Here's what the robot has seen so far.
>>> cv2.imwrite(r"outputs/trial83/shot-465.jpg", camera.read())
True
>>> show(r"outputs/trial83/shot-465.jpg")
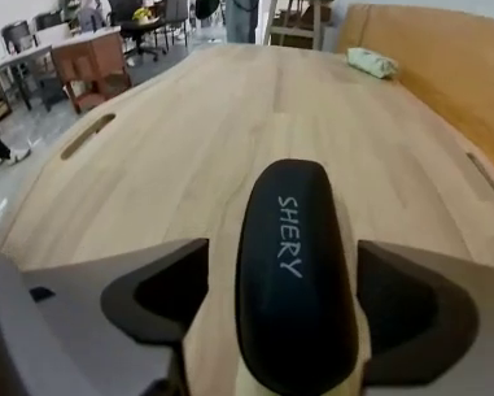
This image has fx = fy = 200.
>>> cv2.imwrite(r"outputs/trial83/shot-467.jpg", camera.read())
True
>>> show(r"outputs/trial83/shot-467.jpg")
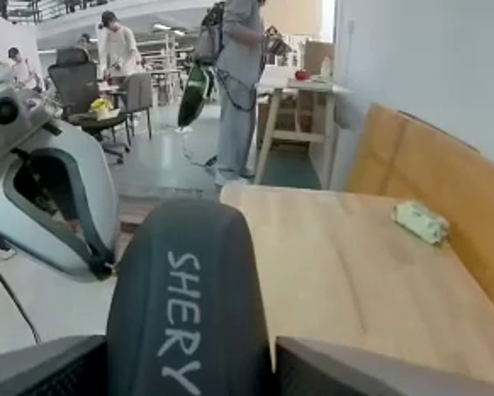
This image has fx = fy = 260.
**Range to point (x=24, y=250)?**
approximately 0.098 meters

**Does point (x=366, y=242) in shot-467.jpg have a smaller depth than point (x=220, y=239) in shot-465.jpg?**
no

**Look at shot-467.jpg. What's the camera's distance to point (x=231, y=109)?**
approximately 1.488 meters

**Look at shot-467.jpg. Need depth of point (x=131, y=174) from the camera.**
approximately 2.087 meters

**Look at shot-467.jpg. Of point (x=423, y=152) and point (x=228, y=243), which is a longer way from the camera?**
point (x=423, y=152)

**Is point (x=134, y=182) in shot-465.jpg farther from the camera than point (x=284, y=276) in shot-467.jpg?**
no

